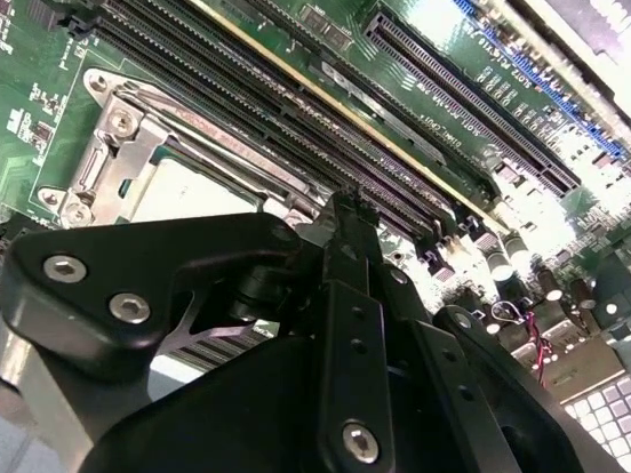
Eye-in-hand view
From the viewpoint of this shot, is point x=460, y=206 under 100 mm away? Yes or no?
No.
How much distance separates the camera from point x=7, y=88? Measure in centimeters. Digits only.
15.0
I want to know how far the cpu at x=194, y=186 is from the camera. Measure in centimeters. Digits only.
16.1
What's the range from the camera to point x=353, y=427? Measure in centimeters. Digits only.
6.4
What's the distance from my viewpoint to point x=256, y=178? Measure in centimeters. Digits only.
16.3
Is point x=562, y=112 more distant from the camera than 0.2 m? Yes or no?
No.
